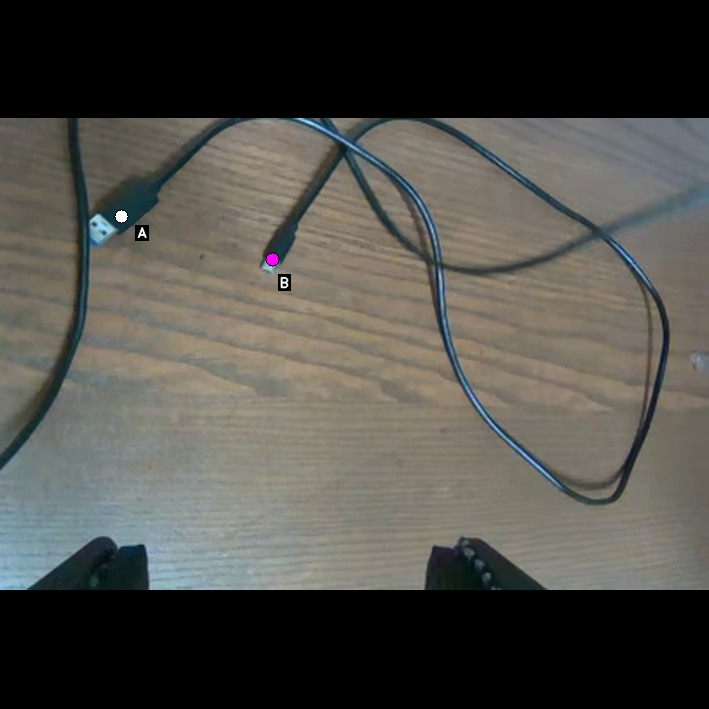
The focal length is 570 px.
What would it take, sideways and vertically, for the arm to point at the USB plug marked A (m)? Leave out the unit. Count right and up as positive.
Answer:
(-0.081, +0.019)
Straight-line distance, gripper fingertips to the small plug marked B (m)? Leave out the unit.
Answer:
0.233
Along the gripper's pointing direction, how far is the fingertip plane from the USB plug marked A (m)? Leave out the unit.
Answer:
0.207
